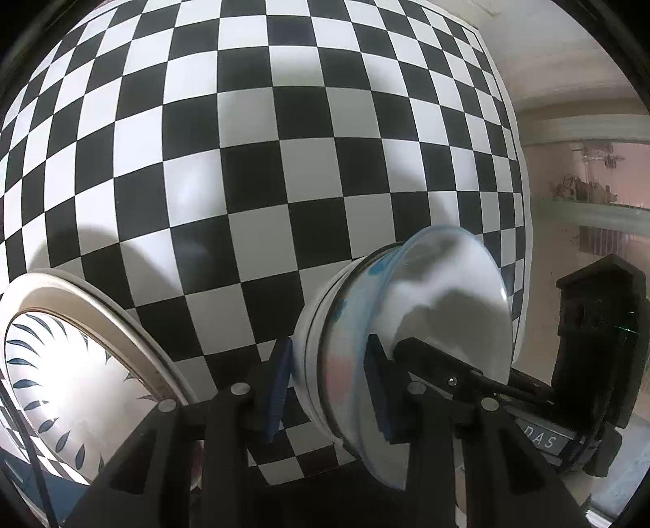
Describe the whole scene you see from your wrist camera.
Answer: A table with a black-and-white checkered surface fills most of the wide-angle view. My black gripper is around a stack of round dishes near the centre, and another stack of dishes, the top one with a dark blue leaf-like pattern, sits at the left. A pale, partly reflective area is visible beyond the table on the right.
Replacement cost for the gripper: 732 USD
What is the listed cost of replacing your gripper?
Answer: 732 USD
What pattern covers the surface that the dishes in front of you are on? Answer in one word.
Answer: Checkered
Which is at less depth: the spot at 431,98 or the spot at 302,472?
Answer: The spot at 431,98
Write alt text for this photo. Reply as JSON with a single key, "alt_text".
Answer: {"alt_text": "Fisheye view of a black robot gripper at a stack of dishes on a black-and-white checkered table, with more patterned dishes at the left."}
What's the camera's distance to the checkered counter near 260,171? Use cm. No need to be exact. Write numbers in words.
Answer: Thirteen centimetres
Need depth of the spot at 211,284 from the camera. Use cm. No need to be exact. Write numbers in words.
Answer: Thirteen centimetres
